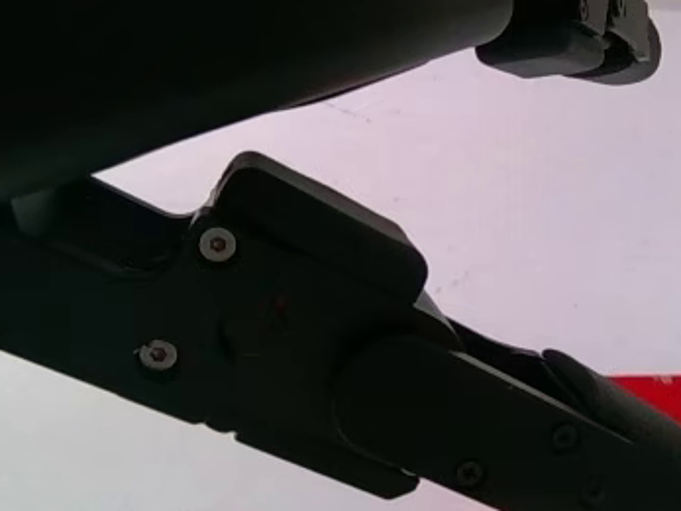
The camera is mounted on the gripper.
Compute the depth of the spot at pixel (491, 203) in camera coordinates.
Roughly 31.2 centimeters.
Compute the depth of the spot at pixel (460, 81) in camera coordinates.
Roughly 38.8 centimeters.
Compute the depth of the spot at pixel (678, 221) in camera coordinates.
Roughly 29.5 centimeters.
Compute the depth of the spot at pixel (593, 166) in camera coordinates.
Roughly 32.5 centimeters.
